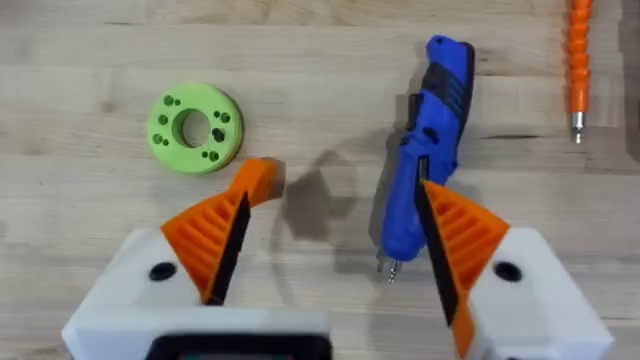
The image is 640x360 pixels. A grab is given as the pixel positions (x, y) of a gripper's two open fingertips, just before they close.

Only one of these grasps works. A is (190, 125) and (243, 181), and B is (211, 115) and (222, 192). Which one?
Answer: A

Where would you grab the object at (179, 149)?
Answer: [[186, 183], [198, 133]]

